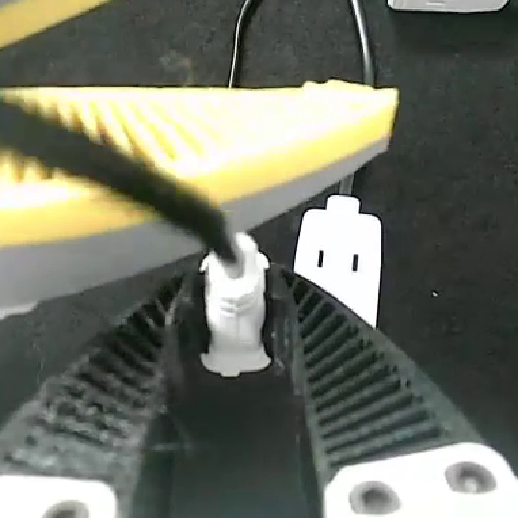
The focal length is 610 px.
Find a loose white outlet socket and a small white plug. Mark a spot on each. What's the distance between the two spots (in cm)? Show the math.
Loose white outlet socket: at (338, 255), depth ~ 21.7 cm
Small white plug: at (233, 315), depth ~ 12.2 cm
Offset in the image plane ~ 3.0 cm
Depth offset = 21.7 - 12.2 = 9.5 cm
Distance = sqrt(offset in the image plane**2 + depth offset**2) = sqrt(3.0**2 + 9.5**2) = 10.0 cm
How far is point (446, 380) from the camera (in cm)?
21.4
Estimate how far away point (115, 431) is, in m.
0.087
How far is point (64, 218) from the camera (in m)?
0.077
